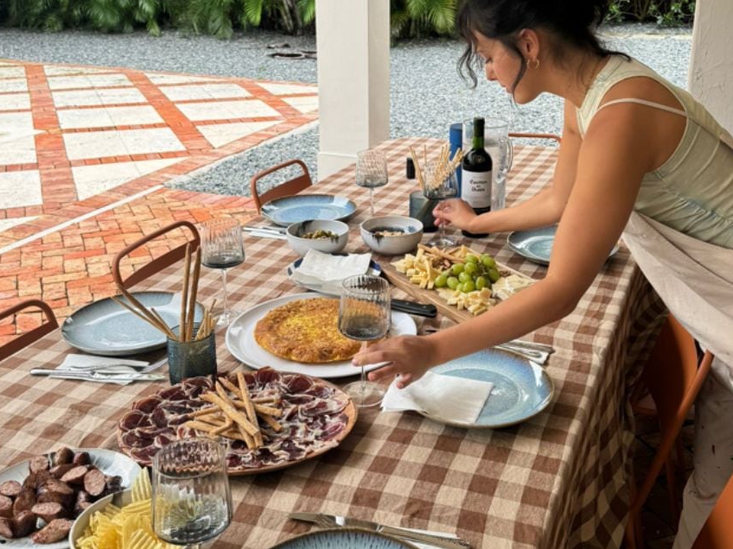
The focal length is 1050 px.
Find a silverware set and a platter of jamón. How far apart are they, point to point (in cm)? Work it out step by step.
Silverware set: at (400, 536), depth: about 125.9 cm
Platter of jamón: at (241, 419), depth: about 145.3 cm
Gap across the image: about 24.8 cm
Depth gap = 145.3 - 125.9 = 19.4 cm
Straight-line distance = sqrt(gap across the image^2 + depth gap^2) = sqrt(24.8^2 + 19.4^2) = 31.5 cm
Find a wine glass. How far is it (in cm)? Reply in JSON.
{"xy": [193, 519], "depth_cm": 116.4}
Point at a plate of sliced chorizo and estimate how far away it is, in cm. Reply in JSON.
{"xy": [42, 500], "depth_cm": 130.4}
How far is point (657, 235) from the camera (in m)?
1.80
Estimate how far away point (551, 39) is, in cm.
177.9
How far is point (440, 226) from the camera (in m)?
2.48
